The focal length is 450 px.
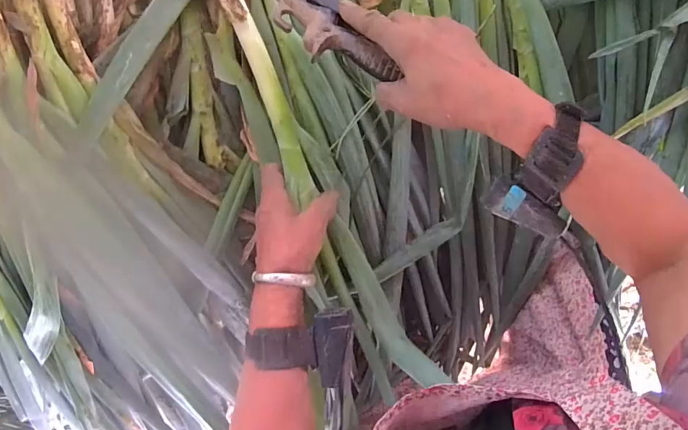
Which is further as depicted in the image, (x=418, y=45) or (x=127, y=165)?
(x=127, y=165)

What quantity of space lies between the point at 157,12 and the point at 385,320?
382 millimetres

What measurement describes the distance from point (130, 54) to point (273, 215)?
7.95 inches

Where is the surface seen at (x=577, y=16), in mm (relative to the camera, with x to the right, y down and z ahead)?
(295, -229, 452)

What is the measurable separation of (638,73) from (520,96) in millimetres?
265

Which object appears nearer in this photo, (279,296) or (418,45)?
(418,45)

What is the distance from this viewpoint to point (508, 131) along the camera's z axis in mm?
293

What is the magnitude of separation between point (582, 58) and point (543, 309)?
0.32 m

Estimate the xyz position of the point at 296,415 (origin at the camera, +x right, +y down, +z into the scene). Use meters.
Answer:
(-0.037, 0.177, 0.363)

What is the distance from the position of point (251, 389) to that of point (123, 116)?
0.902 ft

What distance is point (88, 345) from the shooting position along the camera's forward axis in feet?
1.36

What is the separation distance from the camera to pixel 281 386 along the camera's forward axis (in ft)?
1.18

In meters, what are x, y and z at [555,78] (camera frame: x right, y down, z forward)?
(0.241, -0.143, 0.442)

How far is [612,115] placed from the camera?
0.45 m

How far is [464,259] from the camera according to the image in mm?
563

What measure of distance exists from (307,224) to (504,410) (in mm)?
228

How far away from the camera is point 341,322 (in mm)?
377

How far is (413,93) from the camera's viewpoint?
12.48 inches

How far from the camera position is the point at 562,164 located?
28.1cm

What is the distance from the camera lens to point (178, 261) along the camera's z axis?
0.44 metres
